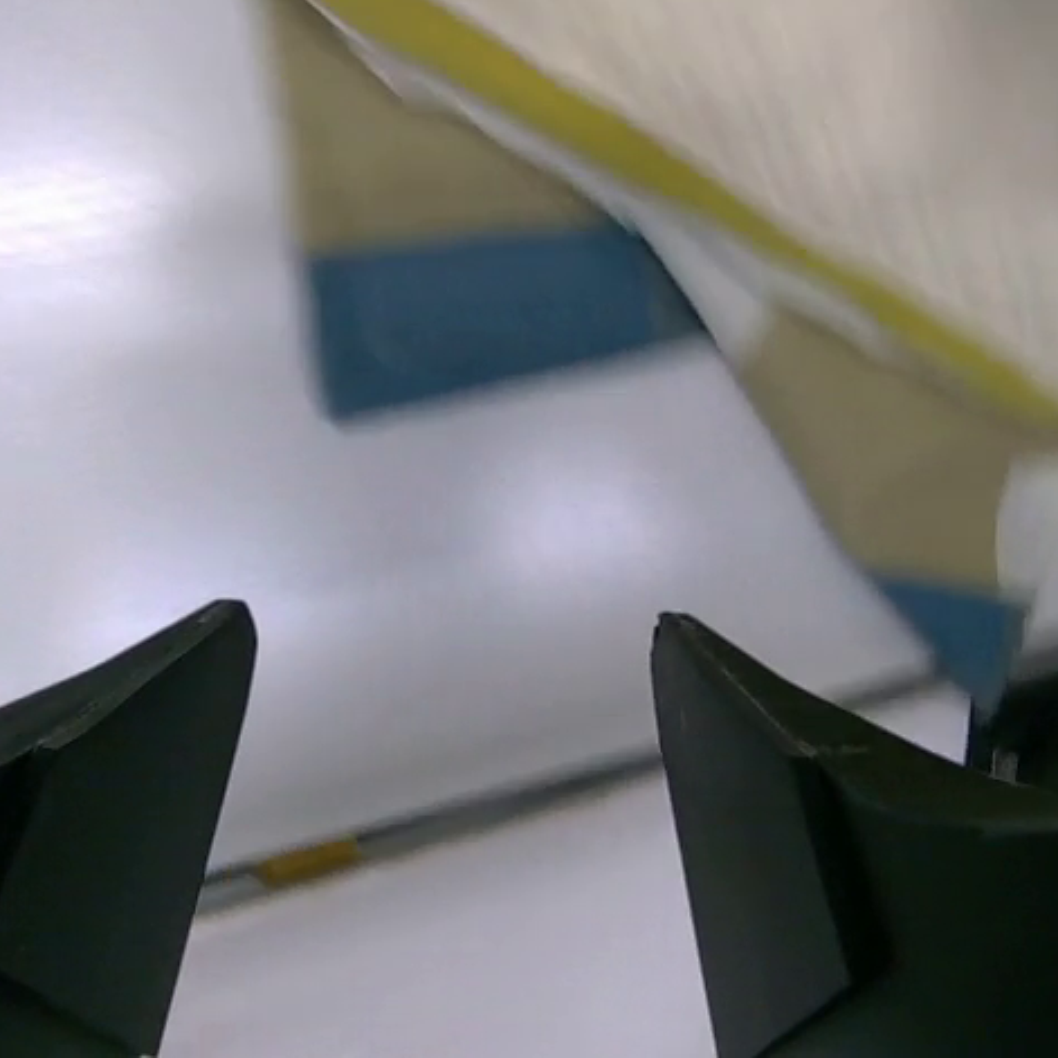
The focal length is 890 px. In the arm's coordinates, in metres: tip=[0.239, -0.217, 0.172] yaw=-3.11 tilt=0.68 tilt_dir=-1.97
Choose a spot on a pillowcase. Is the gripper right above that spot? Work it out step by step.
Pillowcase: pixel (461, 317)
Where the gripper would land: (313, 453)
Error right in the image ≈ 0.050 m
Error up in the image ≈ 0.043 m
Image right, in the arm's axes = (cos(yaw), sin(yaw)) = (cos(-3.11), sin(-3.11)) = (-1.000, -0.032)
Image up, in the arm's axes = (-sin(yaw), cos(yaw)) = (0.032, -1.000)
Move = error right × image right + error up × image up = 0.050 × (-1.000, -0.032) + 0.043 × (0.032, -1.000) = (-0.049, -0.045) m
Target = tip + move = (0.239, -0.217) + (-0.049, -0.045) = (0.190, -0.262) m
Distance to move = √((-0.049)² + (-0.045)²) = 0.067 m
Lined up (within 0.02 m)? 0.067 ≥ 0.02, so no
